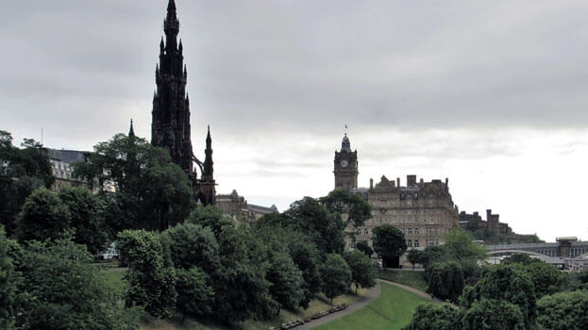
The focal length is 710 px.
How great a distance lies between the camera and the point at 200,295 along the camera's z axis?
6379 cm

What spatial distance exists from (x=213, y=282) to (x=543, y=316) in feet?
97.8

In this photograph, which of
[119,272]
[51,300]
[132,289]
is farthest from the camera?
[119,272]

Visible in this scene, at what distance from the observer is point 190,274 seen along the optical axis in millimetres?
64608

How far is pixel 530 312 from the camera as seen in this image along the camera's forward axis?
46208mm

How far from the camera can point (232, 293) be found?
222 feet

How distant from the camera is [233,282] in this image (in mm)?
68120

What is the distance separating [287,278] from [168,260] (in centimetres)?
1954

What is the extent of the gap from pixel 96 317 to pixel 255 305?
90.0ft

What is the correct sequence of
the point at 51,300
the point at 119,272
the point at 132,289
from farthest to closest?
1. the point at 119,272
2. the point at 132,289
3. the point at 51,300

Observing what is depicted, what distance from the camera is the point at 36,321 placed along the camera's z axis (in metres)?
41.1

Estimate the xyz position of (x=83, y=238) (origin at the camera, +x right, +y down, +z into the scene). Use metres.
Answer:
(-21.14, 7.34, 71.66)

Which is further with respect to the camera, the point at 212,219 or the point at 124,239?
the point at 212,219

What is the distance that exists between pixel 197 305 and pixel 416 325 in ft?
73.2

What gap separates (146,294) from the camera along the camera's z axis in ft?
192

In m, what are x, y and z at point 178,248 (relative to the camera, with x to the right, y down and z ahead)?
(-10.86, 7.87, 67.27)

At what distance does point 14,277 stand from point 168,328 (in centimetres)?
2290

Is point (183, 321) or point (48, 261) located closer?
point (48, 261)

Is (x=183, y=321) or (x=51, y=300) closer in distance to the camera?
(x=51, y=300)

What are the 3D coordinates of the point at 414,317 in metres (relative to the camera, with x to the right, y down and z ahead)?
(8.74, 11.03, 51.68)

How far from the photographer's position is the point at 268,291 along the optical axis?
7395 centimetres

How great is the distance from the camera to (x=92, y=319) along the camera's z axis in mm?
43008

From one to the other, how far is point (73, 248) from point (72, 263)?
1.37 meters
